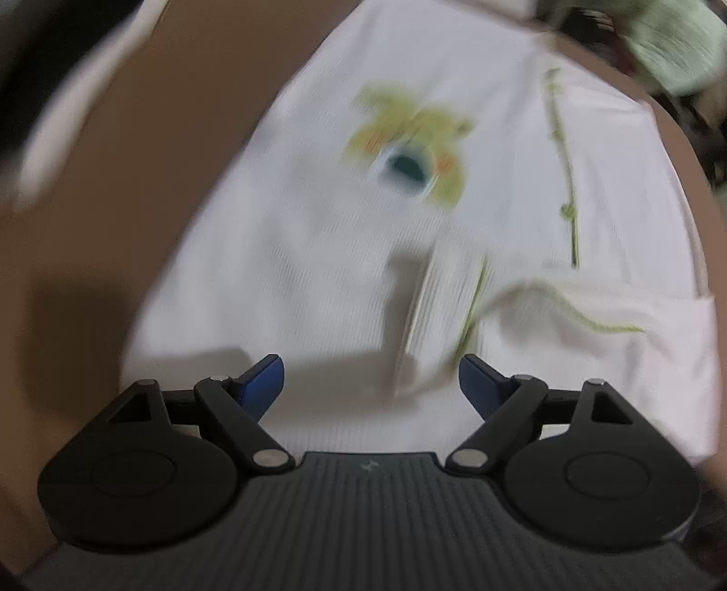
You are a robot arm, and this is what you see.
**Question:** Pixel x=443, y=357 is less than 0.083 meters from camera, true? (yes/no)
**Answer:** No.

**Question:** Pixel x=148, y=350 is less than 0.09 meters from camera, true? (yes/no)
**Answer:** No.

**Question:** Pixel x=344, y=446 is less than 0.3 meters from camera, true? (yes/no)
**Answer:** Yes.

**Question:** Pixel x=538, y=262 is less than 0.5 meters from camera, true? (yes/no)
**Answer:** Yes.

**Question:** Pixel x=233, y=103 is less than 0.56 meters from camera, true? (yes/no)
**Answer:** Yes.

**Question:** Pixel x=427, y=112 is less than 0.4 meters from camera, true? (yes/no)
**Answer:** Yes.

